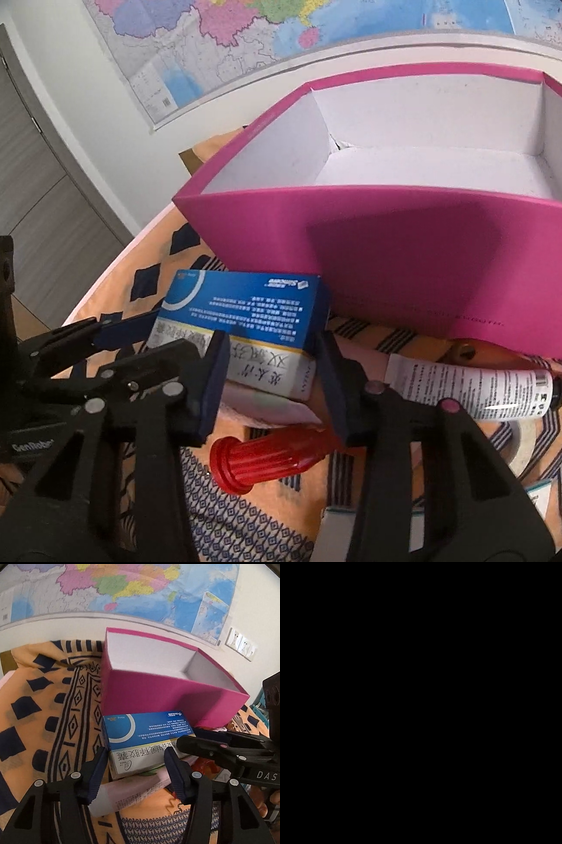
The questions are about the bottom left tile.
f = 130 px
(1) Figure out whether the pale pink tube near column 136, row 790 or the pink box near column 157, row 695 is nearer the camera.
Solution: The pale pink tube, it seems.
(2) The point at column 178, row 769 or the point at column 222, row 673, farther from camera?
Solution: The point at column 222, row 673 is further.
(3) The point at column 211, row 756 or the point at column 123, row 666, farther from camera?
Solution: The point at column 123, row 666.
